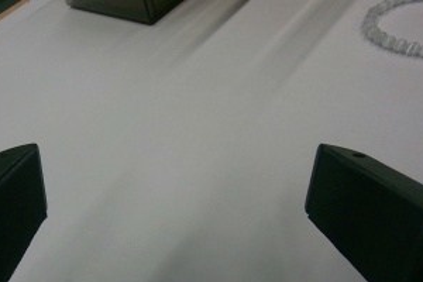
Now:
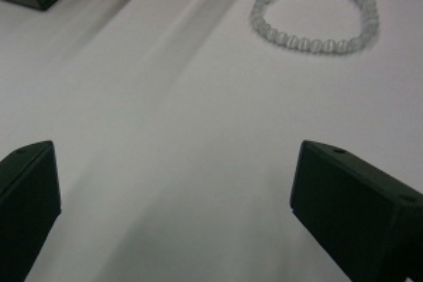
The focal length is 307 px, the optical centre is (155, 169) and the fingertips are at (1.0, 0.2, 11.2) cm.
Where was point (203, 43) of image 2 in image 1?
[312, 51]
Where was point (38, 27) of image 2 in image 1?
[142, 41]
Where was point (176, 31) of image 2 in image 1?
[283, 41]
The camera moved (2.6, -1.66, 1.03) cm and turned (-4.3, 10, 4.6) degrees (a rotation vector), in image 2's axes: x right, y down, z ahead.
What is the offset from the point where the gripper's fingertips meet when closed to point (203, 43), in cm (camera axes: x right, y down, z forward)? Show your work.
Match in image 1: (312, 51)
Lens distortion: small
Corrected for the turn = (312, 51) rotated by (4.3, -10, -4.6) degrees = (243, 23)
Shift in x = 243 − 203 = 40 px
Pixels from centre = 243 − 155 = 88 px
Depth = (focal length × move right − pixels from centre × move ahead) ÷ shift = (307 × 2.6 − 88 × 1.03) ÷ 40 = (798.2 − 90.64) ÷ 40 = 707.56 ÷ 40 = 17.7 cm
Right of the camera = (x − centre x) × depth ÷ focal length = (203 − 155) × 17.7 ÷ 307 = 2.8 cm
Down from the camera = (y − centre y) × depth ÷ focal length = (43 − 169) × 17.7 ÷ 307 = -7.3 cm
Offset = (right, down, depth) − fingertips = (2.8, -7.3, 17.7) − (1.0, 0.2, 11.2) = (1.8, -7.5, 6.5) cm
Between the fingers? no
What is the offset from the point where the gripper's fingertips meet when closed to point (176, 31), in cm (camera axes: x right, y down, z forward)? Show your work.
Match in image 1: (283, 41)
Lens distortion: small
Corrected for the turn = (283, 41) rotated by (4.3, -10, -4.6) degrees = (216, 13)
Shift in x = 216 − 176 = 40 px
Pixels from centre = 216 − 155 = 61 px
Depth = (focal length × move right − pixels from centre × move ahead) ÷ shift = (307 × 2.6 − 61 × 1.03) ÷ 40 = (798.2 − 62.83) ÷ 40 = 735.37 ÷ 40 = 18.4 cm
Right of the camera = (x − centre x) × depth ÷ focal length = (176 − 155) × 18.4 ÷ 307 = 1.3 cm
Down from the camera = (y − centre y) × depth ÷ focal length = (31 − 169) × 18.4 ÷ 307 = -8.3 cm
Offset = (right, down, depth) − fingertips = (1.3, -8.3, 18.4) − (1.0, 0.2, 11.2) = (0.3, -8.5, 7.2) cm
Between the fingers? no
